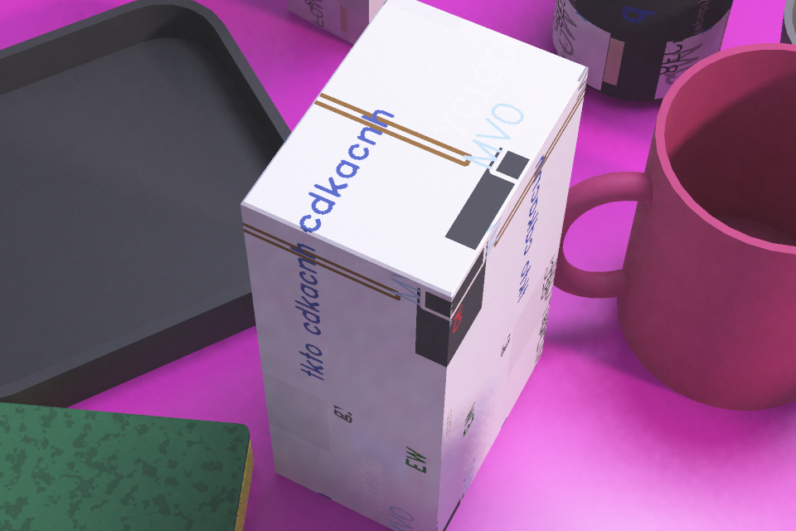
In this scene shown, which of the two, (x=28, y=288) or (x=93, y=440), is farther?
(x=28, y=288)

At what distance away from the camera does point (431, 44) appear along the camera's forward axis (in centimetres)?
46.1

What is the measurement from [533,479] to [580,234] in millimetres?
111

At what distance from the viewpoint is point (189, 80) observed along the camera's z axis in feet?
2.186

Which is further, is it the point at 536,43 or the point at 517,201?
the point at 536,43

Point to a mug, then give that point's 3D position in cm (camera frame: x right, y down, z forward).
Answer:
(691, 264), at (9.8, 0.0, 52.6)

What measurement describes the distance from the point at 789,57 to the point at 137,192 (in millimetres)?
260

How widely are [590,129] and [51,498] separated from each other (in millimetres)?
270

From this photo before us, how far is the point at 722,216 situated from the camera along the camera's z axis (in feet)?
2.060

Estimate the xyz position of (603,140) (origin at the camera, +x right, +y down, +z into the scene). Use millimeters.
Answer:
(85, -52, 654)

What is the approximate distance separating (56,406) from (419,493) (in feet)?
0.482

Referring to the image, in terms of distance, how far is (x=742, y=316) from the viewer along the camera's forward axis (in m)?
0.532

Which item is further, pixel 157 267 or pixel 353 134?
pixel 157 267

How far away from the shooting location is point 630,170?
0.646m

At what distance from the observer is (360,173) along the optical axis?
43.5cm

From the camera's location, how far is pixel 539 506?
0.562m

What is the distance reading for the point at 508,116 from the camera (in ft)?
1.465

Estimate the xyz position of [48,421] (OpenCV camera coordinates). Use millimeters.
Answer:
(-122, 54, 550)
